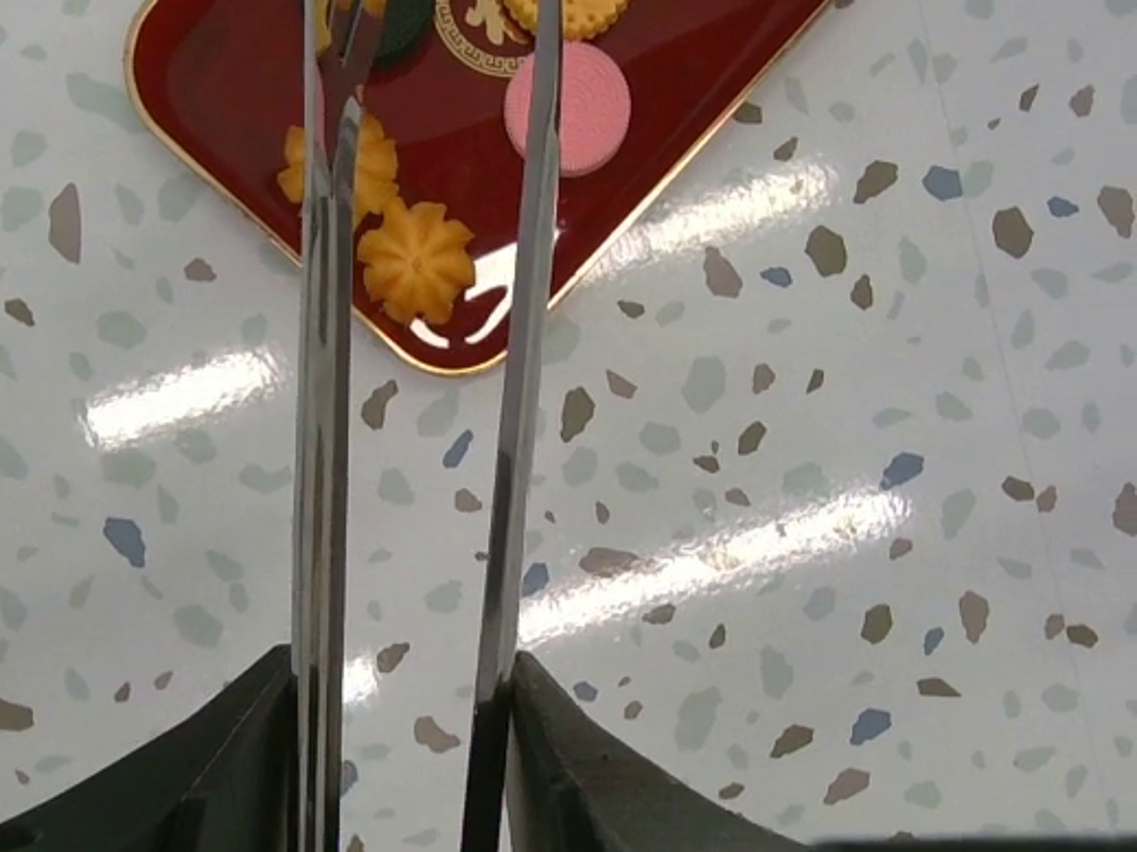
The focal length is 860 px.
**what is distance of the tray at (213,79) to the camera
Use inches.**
The tray at (213,79) sits about 11.8 in away.

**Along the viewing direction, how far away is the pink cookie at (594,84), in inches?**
Roughly 11.6 in from the viewpoint.

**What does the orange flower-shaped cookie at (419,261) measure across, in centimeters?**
Probably around 3.7 cm.

